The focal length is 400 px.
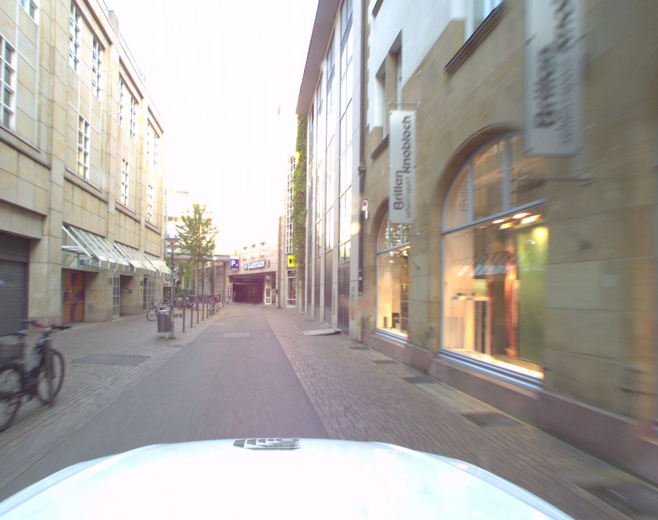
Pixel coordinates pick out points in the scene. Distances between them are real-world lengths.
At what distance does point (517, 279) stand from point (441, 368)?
1.82 meters

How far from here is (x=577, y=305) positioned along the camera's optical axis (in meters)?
4.33

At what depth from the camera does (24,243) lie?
1167 centimetres

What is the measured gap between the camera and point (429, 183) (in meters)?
7.79

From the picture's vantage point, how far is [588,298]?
4213 millimetres

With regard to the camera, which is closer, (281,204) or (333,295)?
(333,295)

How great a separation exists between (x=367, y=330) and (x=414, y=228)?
4102 millimetres

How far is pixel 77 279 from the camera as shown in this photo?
16.3 m

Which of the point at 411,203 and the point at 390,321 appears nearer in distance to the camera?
the point at 411,203

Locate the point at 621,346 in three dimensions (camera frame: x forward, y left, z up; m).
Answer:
(3.86, -2.41, -0.74)

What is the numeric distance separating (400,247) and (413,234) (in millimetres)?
1527

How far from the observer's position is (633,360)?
12.4ft

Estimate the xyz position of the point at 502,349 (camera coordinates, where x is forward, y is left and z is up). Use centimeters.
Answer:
(654, -252, -134)

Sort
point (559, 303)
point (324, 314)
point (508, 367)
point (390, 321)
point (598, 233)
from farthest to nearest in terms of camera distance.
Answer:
point (324, 314)
point (390, 321)
point (508, 367)
point (559, 303)
point (598, 233)

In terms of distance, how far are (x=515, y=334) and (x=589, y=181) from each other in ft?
10.0

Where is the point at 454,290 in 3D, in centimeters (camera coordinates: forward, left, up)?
(777, -218, -56)

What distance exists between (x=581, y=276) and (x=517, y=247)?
2.08 metres

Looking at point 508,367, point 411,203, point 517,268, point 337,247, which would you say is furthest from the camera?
point 337,247

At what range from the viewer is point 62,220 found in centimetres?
1311

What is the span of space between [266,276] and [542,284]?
1455 inches

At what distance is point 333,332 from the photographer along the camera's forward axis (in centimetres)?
1425

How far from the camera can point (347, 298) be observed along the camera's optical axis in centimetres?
1392

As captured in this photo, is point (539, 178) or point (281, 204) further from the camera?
point (281, 204)
